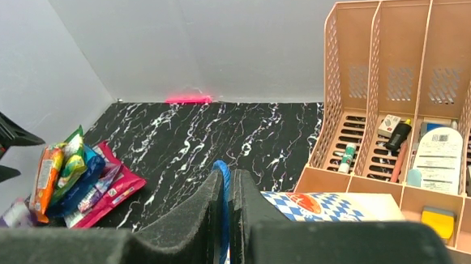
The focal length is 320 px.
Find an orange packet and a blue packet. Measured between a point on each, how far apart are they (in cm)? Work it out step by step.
Orange packet: pixel (49, 164), depth ≈ 66.1 cm
Blue packet: pixel (73, 197), depth ≈ 68.1 cm
Gap across the image ≈ 8.1 cm
Depth gap = 68.1 − 66.1 = 2.0 cm
Straight-line distance = √(gap across the image² + depth gap²) = √(8.1² + 2.0²) = 8.3 cm
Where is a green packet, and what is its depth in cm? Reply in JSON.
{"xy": [73, 167], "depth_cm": 65.4}
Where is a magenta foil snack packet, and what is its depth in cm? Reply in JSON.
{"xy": [127, 183], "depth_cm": 72.8}
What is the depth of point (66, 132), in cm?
97.1
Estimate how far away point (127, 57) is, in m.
0.966
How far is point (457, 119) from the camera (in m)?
0.638
